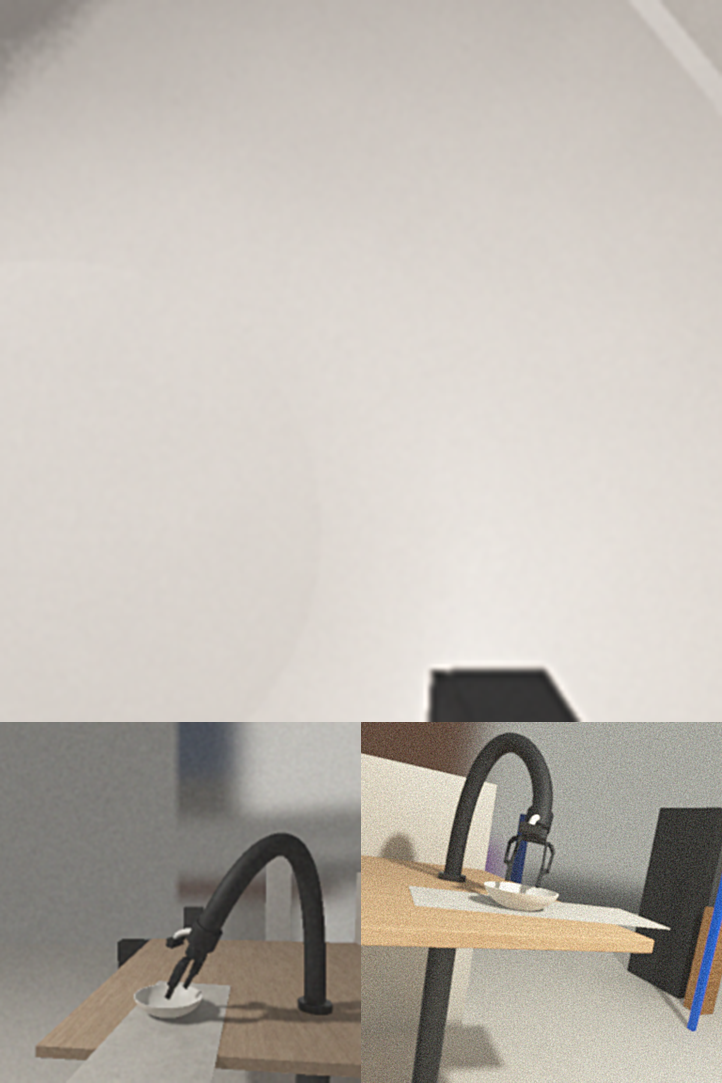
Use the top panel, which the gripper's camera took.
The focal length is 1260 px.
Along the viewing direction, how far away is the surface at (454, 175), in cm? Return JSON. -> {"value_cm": 17.3}
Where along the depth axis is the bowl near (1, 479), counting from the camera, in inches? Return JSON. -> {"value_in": 6.5}
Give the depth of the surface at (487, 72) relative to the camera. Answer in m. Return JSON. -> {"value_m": 0.167}
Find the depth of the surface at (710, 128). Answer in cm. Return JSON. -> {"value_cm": 15.4}
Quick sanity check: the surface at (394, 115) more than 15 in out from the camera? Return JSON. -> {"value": false}
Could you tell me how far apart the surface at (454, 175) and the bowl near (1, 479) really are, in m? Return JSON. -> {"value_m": 0.073}
